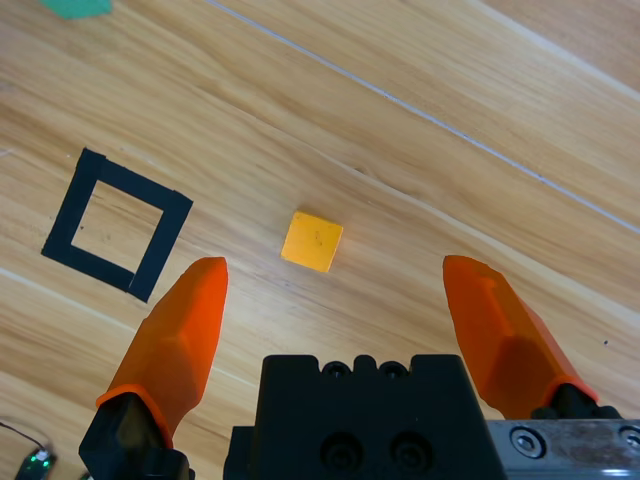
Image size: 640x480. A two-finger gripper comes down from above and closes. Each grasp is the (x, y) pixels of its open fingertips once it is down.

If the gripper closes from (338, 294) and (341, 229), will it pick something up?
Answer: No

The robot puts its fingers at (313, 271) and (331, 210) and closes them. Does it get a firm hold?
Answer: Yes

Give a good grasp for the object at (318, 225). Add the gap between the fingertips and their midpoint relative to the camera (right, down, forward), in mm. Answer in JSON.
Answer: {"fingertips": [[277, 226], [345, 249]], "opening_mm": 62, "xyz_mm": [-7, -9, 337]}

